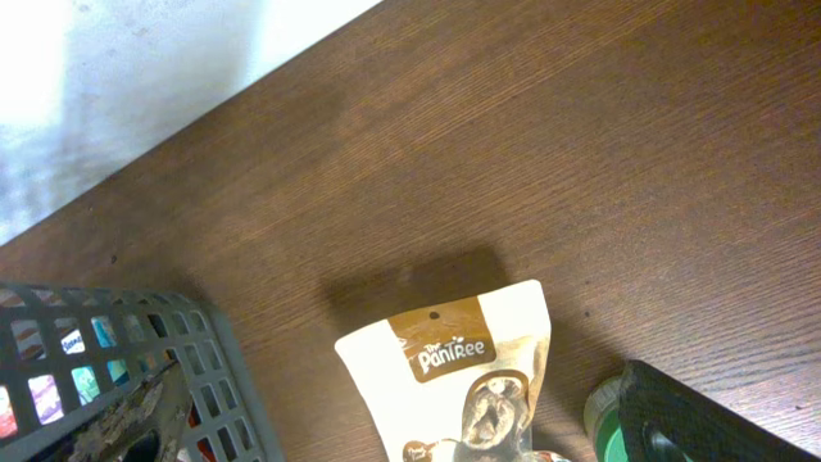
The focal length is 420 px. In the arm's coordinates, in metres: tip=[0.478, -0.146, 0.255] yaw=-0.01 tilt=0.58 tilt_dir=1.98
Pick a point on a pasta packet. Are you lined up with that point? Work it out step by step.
Pasta packet: at (445, 363)
Where the gripper would land: (485, 305)
Offset right in the image ≈ -0.033 m
Offset up in the image ≈ -0.047 m
Image right, in the arm's axes = (cos(yaw), sin(yaw)) = (cos(-0.01), sin(-0.01)) = (1.000, -0.010)
Image up, in the arm's axes = (-sin(yaw), cos(yaw)) = (0.010, 1.000)
Move = offset right × image right + offset up × image up = -0.033 × (1.000, -0.010) + (-0.047) × (0.010, 1.000) = (-0.033, -0.047) m
New position = tip + move = (0.478, -0.146) + (-0.033, -0.047) = (0.445, -0.193) m
Length of the move = √((-0.033)² + (-0.047)²) = 0.057 m
Lined up (within 0.02 m)? 0.057 ≥ 0.02, so no
